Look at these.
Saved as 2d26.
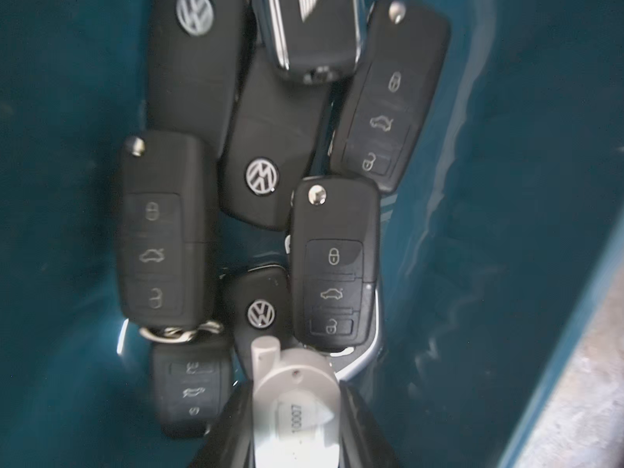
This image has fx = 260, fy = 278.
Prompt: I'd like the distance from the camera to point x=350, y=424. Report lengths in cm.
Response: 7.0

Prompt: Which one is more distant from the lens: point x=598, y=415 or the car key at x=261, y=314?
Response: point x=598, y=415

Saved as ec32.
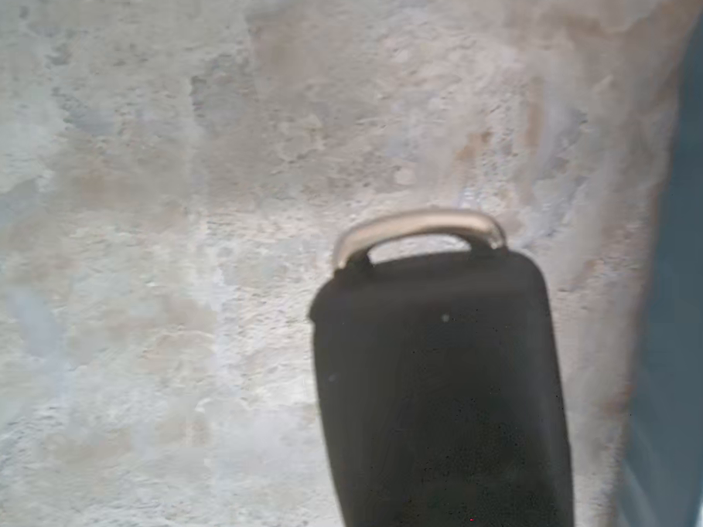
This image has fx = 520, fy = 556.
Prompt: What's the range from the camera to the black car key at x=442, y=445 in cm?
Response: 6.8

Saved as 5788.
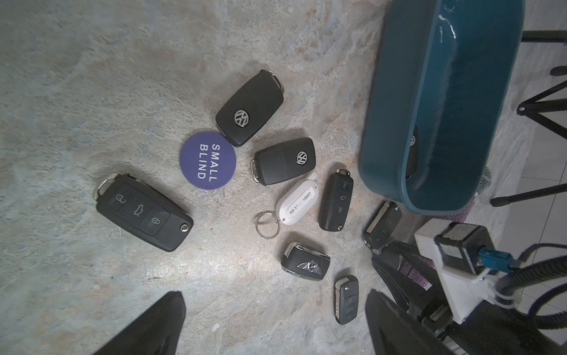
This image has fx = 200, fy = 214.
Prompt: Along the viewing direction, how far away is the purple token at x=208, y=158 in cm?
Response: 17.0

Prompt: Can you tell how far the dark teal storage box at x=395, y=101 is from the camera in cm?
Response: 19.7

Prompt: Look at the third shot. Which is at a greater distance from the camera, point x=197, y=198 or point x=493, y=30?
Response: point x=493, y=30

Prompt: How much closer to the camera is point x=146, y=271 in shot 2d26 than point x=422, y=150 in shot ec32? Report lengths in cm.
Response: 6.8

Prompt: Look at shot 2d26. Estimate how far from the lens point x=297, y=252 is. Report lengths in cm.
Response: 9.4

